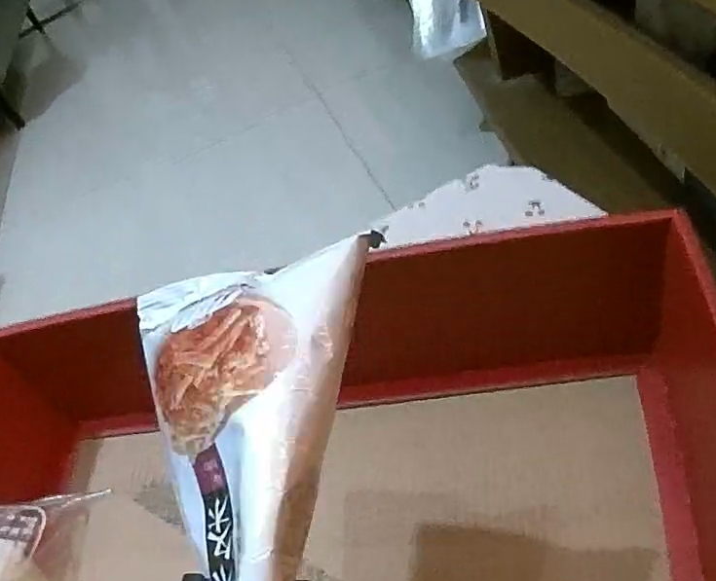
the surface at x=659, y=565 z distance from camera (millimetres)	207
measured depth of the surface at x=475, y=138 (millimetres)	907
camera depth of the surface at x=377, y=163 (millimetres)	923
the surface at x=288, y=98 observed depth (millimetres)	1130
